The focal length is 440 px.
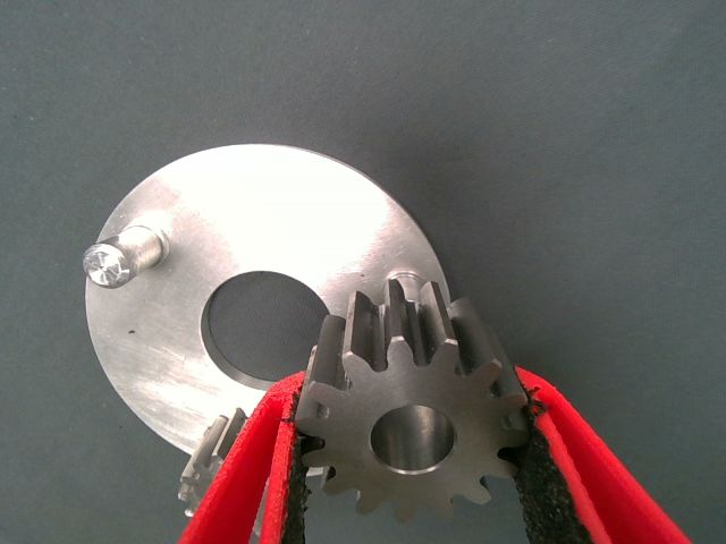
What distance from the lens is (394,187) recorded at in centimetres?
14.3

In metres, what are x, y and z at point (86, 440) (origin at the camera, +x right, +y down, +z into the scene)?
(-0.117, 0.067, 0.181)

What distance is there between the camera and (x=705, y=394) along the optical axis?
0.167 m

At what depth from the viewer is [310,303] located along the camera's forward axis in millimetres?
157

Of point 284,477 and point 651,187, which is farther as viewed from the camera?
point 651,187

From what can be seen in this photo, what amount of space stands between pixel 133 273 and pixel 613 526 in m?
0.129

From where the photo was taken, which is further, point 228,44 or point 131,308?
point 131,308

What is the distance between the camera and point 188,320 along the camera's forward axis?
155mm

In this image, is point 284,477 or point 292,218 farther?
point 292,218

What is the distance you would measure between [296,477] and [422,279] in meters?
0.089

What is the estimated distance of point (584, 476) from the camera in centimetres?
6.8

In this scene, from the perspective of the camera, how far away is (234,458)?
67mm

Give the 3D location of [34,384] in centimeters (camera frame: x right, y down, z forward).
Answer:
(-13.3, 4.2, 17.3)

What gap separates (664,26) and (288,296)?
0.471 feet

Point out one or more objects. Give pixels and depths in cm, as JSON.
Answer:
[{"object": "bare pin", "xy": [119, 255], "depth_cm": 12.3}, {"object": "disc", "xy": [237, 215], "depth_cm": 14.2}]

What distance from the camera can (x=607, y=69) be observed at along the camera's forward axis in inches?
5.15

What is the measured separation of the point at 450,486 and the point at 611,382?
0.116m

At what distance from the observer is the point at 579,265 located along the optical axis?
0.495 ft
